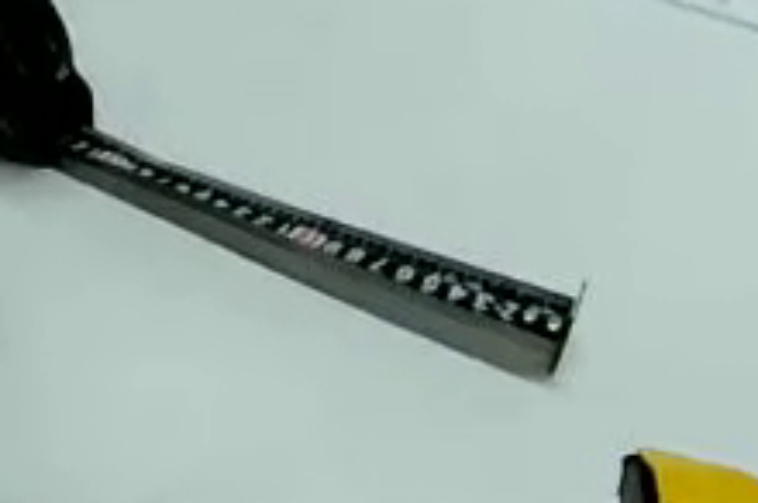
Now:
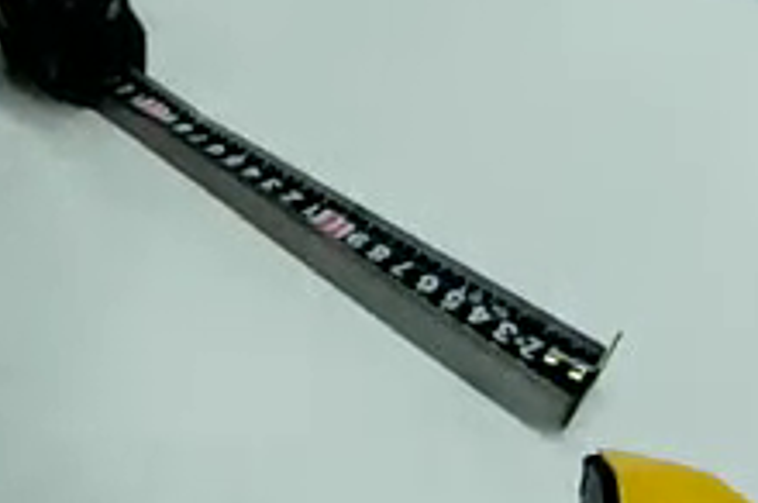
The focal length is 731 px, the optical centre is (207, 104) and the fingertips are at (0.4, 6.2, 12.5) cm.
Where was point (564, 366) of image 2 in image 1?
[542, 320]
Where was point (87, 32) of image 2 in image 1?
[39, 95]
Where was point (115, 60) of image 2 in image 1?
[67, 119]
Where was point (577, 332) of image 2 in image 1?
[546, 290]
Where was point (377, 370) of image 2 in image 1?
[366, 356]
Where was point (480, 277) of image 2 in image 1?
[450, 260]
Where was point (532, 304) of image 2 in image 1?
[501, 275]
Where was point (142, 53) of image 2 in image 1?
[90, 111]
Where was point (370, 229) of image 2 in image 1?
[342, 236]
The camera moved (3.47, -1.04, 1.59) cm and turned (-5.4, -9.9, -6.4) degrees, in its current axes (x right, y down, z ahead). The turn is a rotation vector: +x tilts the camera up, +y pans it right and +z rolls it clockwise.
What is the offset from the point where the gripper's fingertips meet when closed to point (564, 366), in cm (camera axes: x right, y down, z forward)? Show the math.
Match in image 1: (542, 320)
Lens distortion: too large to triangulate
Depth by eye ≈ 18.3 cm
Right of the camera ≈ 10.3 cm
Down from the camera ≈ 7.5 cm
Offset = (right, down, depth) − fingertips = (10.3, 7.5, 18.3) − (0.4, 6.2, 12.5) = (9.9, 1.3, 5.8) cm
Would the fingertips close on that exact spot? no
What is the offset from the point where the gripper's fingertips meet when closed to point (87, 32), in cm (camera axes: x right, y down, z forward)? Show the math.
Match in image 1: (39, 95)
Lens distortion: small
Without the rotation = (39, 95) rotated by (5.4, 9.9, 6.4) degrees = (173, 15)
Disparity in x = 173 − 87 = 86 px
Pixels from centre = 173 − 207 = -34 px
Depth = (focal length × move right − pixels from centre × move ahead) ÷ disparity = (731 × 3.47 − (-34) × 1.59) ÷ 86 = (2536.57 − (-54.06)) ÷ 86 = 2590.63 ÷ 86 = 30.1 cm
Right of the camera = (x − centre x) × depth ÷ focal length = (87 − 207) × 30.1 ÷ 731 = -4.9 cm
Down from the camera = (y − centre y) × depth ÷ focal length = (32 − 104) × 30.1 ÷ 731 = -3.0 cm
Offset = (right, down, depth) − fingertips = (-4.9, -3.0, 30.1) − (0.4, 6.2, 12.5) = (-5.3, -9.2, 17.6) cm
Would the fingertips close on that exact spot? no
